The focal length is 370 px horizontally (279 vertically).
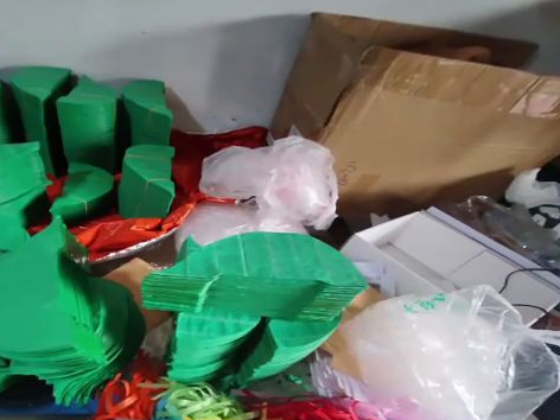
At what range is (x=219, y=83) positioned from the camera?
105.2cm

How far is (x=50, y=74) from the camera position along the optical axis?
90.1 cm

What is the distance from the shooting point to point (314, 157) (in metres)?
0.78

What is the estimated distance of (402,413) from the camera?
47.1cm

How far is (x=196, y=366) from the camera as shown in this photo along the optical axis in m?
0.43

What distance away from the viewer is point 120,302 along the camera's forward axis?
0.48 metres

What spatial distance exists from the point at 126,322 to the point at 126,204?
16.18 inches

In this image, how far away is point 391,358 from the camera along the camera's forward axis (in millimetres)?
513

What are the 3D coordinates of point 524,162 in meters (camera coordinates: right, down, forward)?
(0.534, -0.119, 1.052)

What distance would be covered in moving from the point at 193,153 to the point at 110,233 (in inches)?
19.09

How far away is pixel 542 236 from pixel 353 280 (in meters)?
0.88

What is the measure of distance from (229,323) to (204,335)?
0.128 feet

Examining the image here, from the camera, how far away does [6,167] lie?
0.61m

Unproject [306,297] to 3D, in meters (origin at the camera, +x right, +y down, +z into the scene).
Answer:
(0.031, 0.126, 0.413)

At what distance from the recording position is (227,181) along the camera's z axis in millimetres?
755

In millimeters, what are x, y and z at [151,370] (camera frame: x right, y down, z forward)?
(-193, 321, 498)

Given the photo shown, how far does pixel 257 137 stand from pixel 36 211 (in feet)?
2.22

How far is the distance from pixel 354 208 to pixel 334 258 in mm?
625
